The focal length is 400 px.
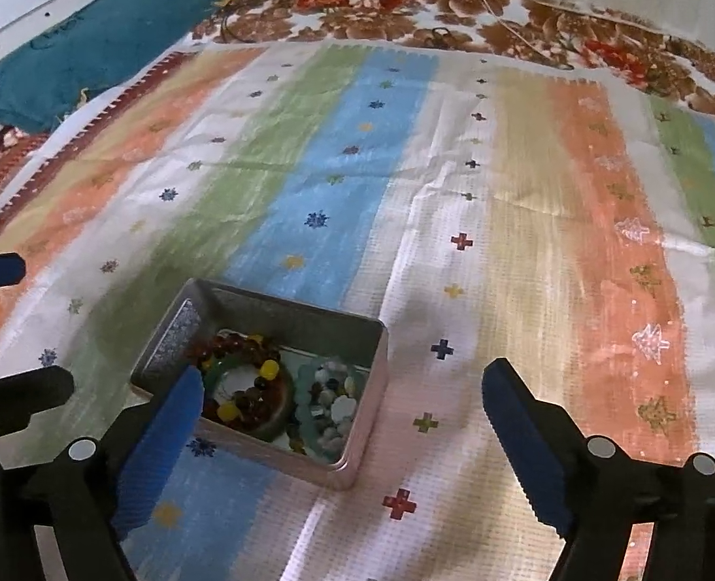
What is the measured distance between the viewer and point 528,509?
0.21m

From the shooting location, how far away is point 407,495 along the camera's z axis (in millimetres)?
221

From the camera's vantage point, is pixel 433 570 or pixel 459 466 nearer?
pixel 433 570

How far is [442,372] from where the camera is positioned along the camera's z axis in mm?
273

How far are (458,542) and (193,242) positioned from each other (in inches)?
13.49

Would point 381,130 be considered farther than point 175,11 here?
No

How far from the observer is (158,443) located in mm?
86

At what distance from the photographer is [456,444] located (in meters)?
0.24

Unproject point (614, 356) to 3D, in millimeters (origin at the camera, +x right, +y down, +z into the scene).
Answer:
(206, 56, 273)

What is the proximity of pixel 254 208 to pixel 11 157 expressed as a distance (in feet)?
1.96

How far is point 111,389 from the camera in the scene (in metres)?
0.27

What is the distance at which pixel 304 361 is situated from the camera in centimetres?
28.4

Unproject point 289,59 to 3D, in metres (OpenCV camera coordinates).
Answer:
(-0.120, -0.411, 0.627)

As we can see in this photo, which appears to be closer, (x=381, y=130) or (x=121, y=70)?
(x=381, y=130)

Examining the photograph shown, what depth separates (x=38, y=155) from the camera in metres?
0.52

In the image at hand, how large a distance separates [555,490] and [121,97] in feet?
2.85

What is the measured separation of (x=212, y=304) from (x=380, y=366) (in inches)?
5.19

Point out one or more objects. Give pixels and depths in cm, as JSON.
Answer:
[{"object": "teal pillow", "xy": [89, 33], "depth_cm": 60.3}]
